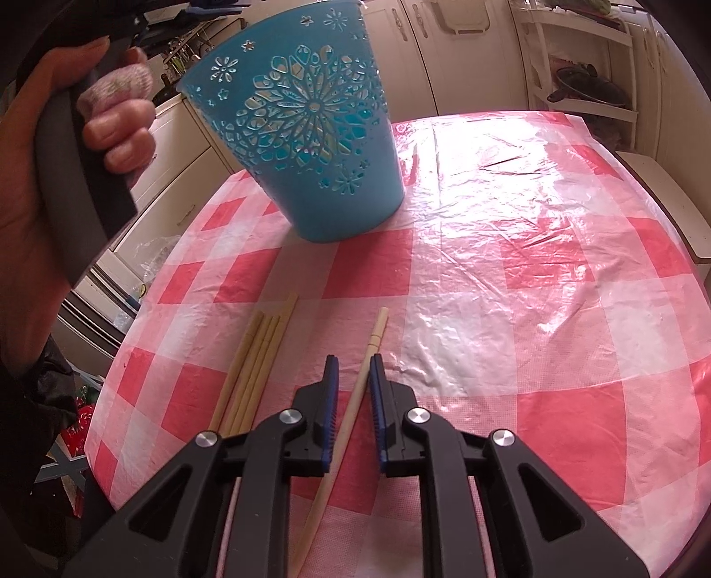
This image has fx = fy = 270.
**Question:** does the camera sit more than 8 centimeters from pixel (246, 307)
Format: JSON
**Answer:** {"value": true}

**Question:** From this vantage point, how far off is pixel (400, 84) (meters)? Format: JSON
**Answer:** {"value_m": 0.776}

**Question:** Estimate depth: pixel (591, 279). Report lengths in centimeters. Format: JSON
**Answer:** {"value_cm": 10.8}

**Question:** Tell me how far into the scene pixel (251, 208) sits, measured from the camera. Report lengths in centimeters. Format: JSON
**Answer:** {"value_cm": 29.4}

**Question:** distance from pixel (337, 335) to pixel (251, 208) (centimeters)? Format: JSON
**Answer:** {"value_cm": 22.2}

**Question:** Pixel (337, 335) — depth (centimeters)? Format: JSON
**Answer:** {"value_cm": 15.0}

